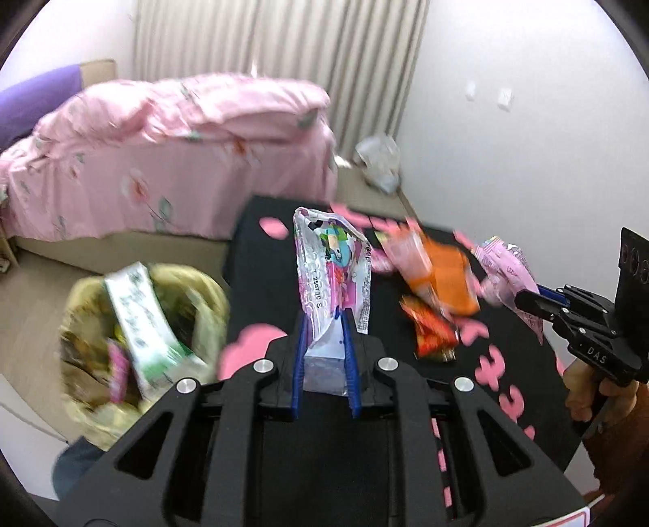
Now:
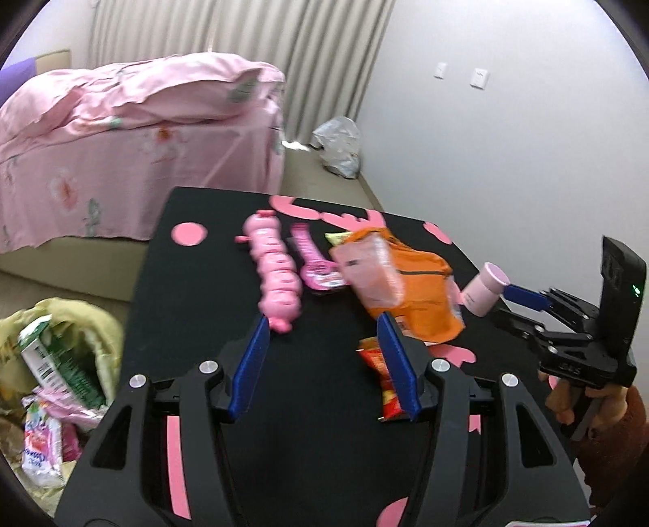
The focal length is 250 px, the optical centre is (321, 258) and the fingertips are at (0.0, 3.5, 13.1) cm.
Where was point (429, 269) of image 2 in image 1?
[453, 262]
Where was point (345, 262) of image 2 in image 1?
[390, 253]
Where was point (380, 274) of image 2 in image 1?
[417, 263]
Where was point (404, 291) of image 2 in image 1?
[434, 276]
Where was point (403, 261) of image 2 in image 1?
[434, 255]
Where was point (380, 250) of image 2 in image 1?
[416, 247]
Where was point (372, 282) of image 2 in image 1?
[411, 268]
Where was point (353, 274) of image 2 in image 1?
[397, 262]
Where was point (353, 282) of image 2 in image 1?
[397, 267]
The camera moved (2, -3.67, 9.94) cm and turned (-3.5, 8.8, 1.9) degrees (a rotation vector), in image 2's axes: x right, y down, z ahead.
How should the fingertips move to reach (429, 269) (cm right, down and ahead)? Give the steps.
Same point in image 1: (453, 262)
Lens distortion: too large to triangulate
Estimated depth: about 26.0 cm
Right of the camera: about 12.0 cm
Down from the camera: about 1.2 cm
Offset = (right, down, depth) - fingertips = (12.0, 1.2, 26.0) - (0.0, 3.5, 13.1) = (12.0, -2.3, 12.9) cm
Between the fingers? no
